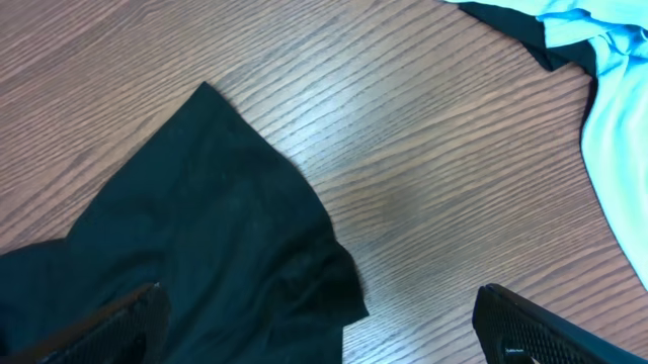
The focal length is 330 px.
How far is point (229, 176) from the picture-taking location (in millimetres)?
302

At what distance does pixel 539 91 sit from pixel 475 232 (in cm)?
13.3

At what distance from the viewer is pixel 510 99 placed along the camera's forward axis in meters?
0.282

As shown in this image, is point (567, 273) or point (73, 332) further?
point (567, 273)

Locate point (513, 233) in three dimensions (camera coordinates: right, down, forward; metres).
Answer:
(0.172, 0.047, 0.290)

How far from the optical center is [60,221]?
318 mm

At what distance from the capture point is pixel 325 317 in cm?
29.5

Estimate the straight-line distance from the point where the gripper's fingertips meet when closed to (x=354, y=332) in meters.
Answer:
0.242

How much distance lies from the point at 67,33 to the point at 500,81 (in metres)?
0.396

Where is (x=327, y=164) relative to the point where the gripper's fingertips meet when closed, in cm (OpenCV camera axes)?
(0.6, -5.0, 20.2)

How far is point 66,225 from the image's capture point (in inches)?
12.53

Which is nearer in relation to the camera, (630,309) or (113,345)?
(113,345)

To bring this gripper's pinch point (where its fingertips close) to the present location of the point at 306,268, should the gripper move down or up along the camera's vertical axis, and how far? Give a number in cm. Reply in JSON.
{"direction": "down", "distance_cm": 4.6}

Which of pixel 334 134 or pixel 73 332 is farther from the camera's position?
pixel 334 134

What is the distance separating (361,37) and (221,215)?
0.671ft

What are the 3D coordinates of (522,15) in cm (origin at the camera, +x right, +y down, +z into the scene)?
(16.5, -13.5, 26.6)

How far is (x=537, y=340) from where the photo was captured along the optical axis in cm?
6.9

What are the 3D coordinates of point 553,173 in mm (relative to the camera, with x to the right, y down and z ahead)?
(203, -6, 284)

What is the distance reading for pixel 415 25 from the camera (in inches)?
11.13

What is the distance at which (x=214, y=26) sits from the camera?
11.60 inches

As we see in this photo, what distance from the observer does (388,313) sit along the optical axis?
30.4 centimetres

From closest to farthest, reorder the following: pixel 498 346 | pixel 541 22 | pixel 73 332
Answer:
pixel 73 332 → pixel 498 346 → pixel 541 22

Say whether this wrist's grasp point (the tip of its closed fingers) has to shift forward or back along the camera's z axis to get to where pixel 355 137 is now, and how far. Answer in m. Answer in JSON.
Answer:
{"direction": "forward", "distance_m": 0.199}

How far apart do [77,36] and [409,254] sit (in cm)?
36.8

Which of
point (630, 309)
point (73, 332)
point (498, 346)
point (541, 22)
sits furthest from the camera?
point (630, 309)

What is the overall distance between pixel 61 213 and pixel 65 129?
3.22 inches

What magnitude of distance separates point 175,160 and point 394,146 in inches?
7.89
